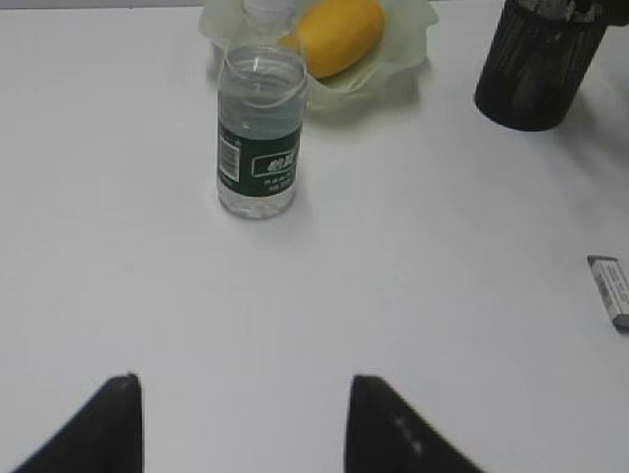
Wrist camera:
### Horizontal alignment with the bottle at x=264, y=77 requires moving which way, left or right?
Right.

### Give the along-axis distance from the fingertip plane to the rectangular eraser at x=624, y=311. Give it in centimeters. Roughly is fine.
28cm.

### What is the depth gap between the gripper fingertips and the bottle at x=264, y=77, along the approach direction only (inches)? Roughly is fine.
12in.

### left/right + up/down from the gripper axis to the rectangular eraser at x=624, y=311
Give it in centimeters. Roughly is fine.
Right by 25cm / down by 11cm.

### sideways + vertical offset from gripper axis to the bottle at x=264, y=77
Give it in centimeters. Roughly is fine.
Right by 2cm / up by 3cm.

